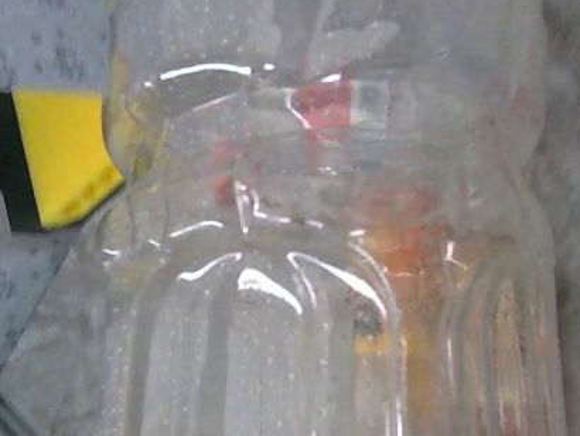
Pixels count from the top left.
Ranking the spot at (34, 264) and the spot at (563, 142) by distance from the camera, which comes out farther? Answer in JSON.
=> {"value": "spot at (34, 264)"}
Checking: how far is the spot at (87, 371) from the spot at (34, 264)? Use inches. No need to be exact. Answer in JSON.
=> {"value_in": 9}
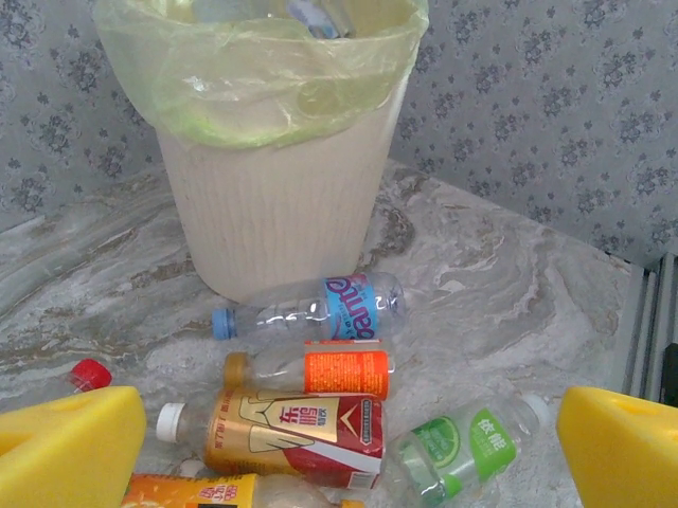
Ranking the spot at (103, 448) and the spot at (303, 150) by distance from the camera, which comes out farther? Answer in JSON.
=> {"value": "spot at (303, 150)"}
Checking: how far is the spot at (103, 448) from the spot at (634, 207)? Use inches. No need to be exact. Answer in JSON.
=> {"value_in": 30}
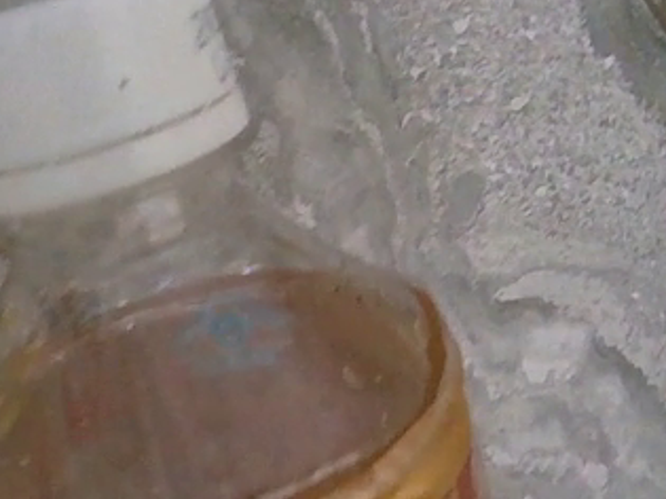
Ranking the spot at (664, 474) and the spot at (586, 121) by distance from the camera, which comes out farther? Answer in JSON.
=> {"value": "spot at (664, 474)"}
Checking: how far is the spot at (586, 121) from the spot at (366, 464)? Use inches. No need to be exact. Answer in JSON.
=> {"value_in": 5}
